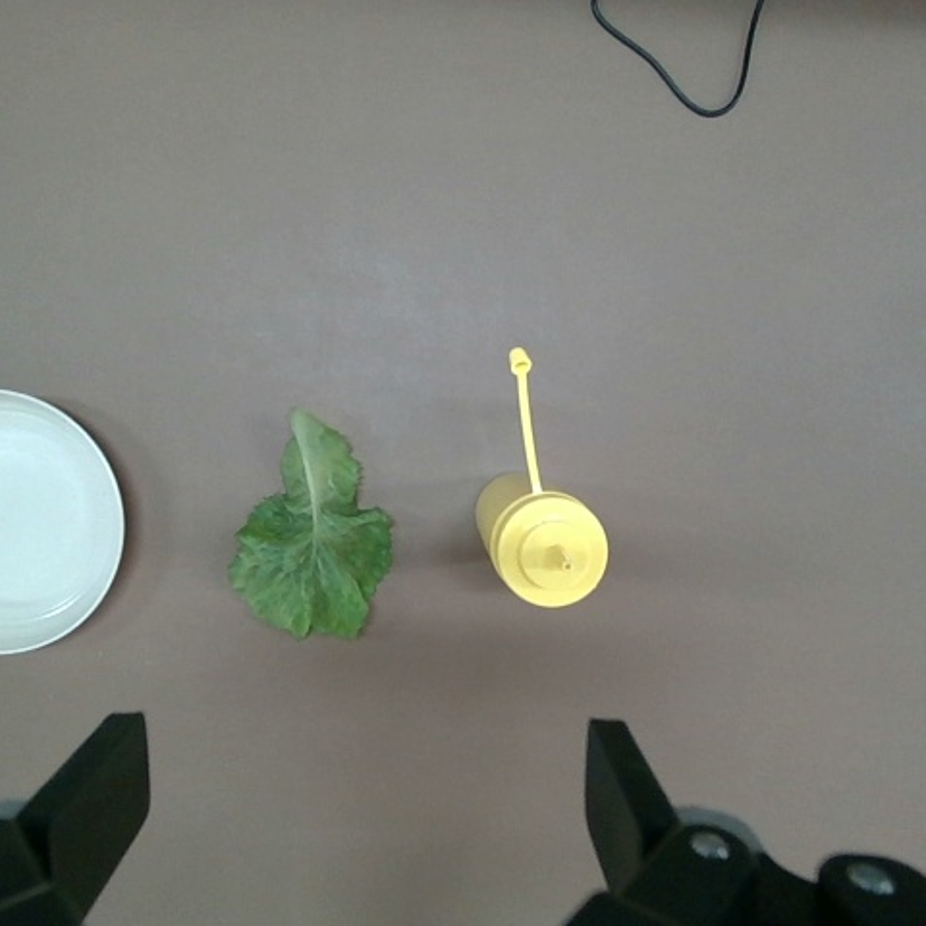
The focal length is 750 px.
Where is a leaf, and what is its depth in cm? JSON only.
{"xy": [309, 568], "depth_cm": 56.0}
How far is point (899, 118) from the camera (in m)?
0.55
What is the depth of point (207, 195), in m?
0.56
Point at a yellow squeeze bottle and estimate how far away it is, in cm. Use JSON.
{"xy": [544, 541], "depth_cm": 40.5}
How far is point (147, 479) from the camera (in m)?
0.57
